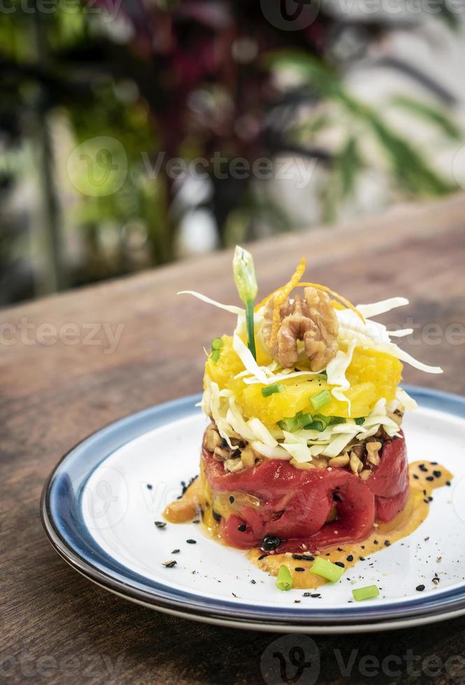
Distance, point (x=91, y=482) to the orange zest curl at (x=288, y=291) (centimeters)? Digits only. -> 9.4
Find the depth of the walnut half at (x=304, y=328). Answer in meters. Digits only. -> 0.411
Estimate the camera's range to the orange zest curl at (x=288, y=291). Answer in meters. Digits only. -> 0.417
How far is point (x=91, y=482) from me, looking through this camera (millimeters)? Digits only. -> 430
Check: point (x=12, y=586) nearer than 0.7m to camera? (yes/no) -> Yes.
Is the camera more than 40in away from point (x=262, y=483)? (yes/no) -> No.
